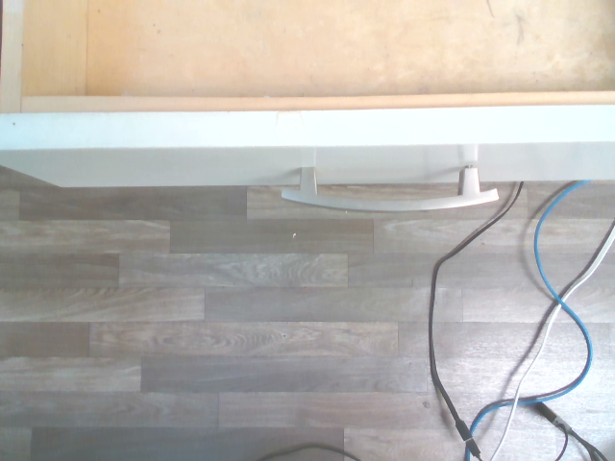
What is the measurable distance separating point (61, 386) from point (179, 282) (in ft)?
0.985

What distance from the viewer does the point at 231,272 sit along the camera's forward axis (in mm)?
1127

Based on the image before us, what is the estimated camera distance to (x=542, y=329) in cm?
111.1

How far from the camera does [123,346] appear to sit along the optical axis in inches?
44.36

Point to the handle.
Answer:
(390,200)

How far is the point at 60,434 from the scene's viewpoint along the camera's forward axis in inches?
44.38

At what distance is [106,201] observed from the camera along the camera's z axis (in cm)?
114.2

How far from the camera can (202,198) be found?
3.732 feet

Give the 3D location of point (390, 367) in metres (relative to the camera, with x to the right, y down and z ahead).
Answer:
(0.156, 0.271, 1.112)

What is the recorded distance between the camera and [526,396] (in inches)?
43.51

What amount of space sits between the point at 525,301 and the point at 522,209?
174 millimetres

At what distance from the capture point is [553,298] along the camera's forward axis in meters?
1.114

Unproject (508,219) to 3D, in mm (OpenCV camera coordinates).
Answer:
(383, -11, 1121)

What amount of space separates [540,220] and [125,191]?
0.801 meters

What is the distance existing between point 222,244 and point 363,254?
0.901ft
